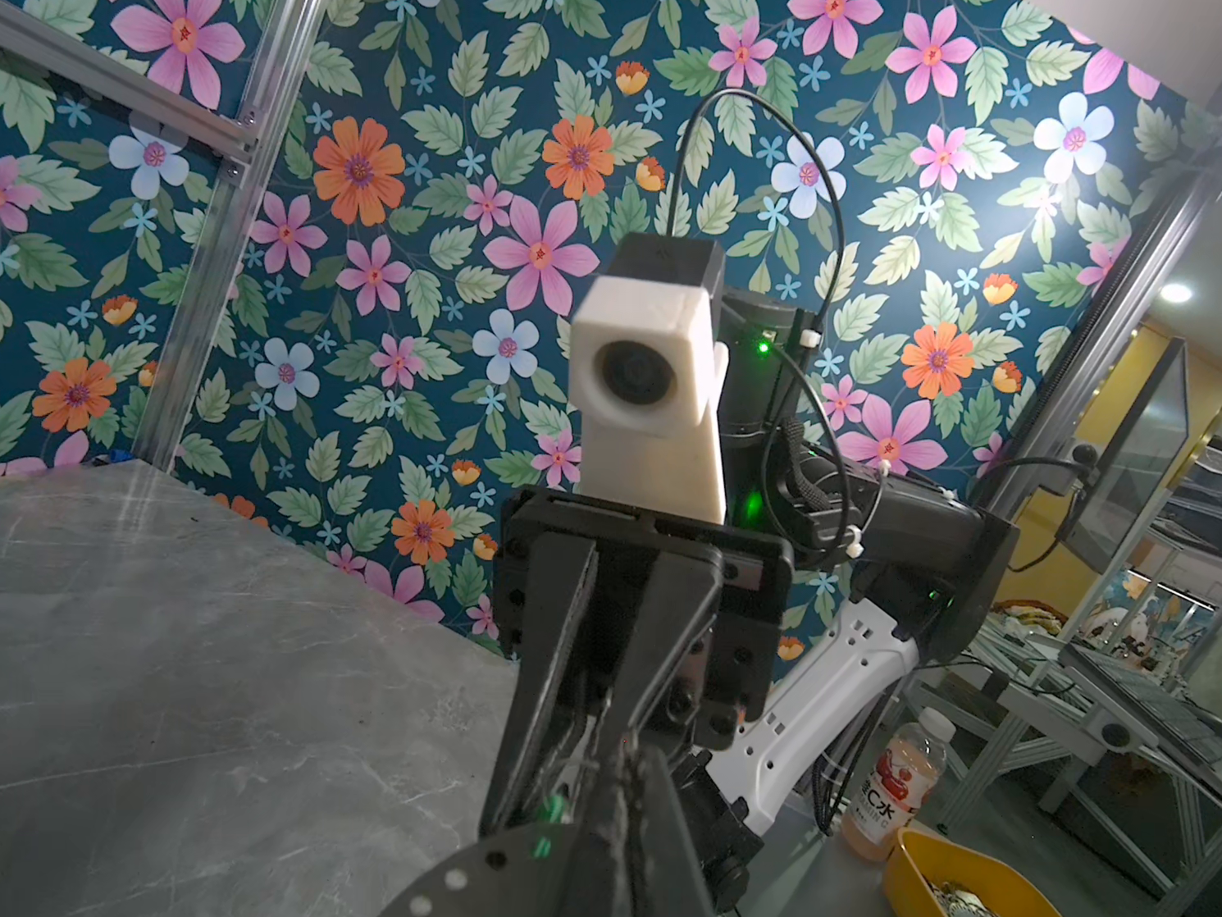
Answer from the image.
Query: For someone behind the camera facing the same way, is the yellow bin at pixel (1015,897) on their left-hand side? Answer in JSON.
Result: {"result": "no"}
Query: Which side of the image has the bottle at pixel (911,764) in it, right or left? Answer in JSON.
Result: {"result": "right"}
